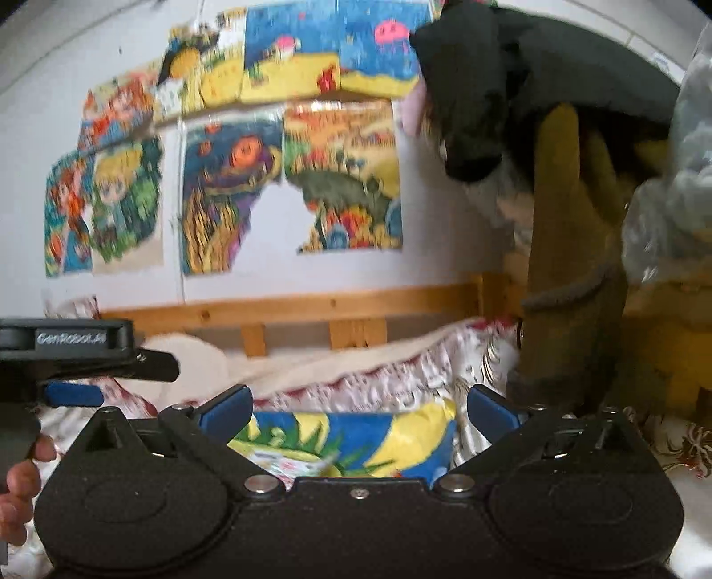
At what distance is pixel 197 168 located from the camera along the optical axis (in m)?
0.686

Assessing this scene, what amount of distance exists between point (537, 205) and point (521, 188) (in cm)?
10.6

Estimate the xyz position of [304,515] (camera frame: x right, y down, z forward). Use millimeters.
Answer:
(-10, 35, 48)

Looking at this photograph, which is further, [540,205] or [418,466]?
[418,466]

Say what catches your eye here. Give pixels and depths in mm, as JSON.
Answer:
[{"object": "blurred packet", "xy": [289, 467], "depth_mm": 366}, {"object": "dark coats", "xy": [534, 89], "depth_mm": 290}]

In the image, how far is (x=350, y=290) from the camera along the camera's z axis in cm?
74.6

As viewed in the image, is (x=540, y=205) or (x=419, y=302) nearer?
(x=540, y=205)

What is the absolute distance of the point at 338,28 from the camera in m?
0.644

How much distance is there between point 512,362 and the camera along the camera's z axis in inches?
16.82

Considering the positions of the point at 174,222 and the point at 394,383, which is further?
the point at 174,222

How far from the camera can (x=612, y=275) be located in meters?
0.263

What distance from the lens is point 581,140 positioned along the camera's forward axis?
10.96 inches

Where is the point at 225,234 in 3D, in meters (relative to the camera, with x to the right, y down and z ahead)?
(-0.313, -0.170, 0.715)

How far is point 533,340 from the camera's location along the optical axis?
1.038 feet

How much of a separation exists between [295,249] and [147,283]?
397mm

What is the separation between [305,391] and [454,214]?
19.96 inches

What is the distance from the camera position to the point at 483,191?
0.511 metres

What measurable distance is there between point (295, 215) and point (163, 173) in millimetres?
376
